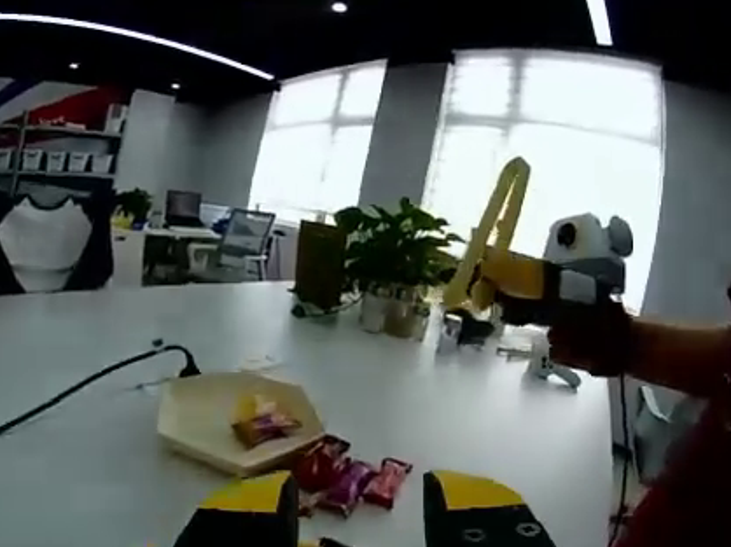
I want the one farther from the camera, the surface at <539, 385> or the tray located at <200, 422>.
The surface at <539, 385>.
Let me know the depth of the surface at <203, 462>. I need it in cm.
About 32.0 cm.
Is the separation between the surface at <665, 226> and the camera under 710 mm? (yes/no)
No.
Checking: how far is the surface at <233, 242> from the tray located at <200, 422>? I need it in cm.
About 258.3 cm.
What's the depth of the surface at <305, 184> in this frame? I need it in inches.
About 141.6 in.
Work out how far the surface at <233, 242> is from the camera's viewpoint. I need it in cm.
About 279.3 cm.
